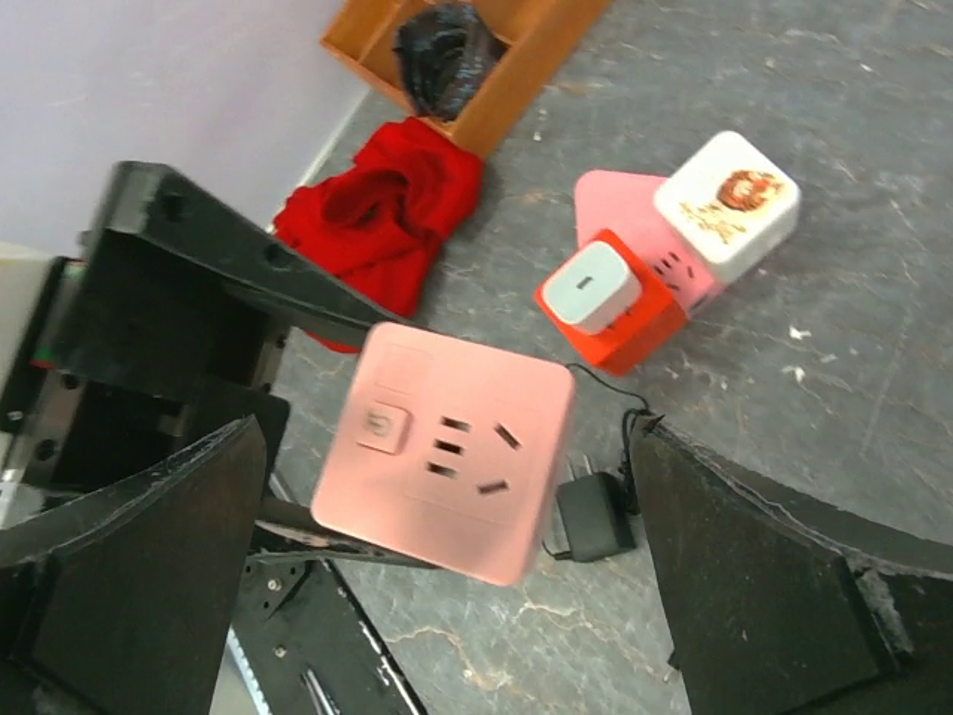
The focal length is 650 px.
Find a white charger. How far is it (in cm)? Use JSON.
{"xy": [590, 289], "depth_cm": 32.0}
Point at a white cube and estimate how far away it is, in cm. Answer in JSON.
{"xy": [727, 200], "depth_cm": 33.6}
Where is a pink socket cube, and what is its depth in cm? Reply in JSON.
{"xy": [437, 483], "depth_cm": 16.7}
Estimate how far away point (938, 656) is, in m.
0.057
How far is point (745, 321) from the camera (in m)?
0.401
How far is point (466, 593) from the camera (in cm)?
45.5
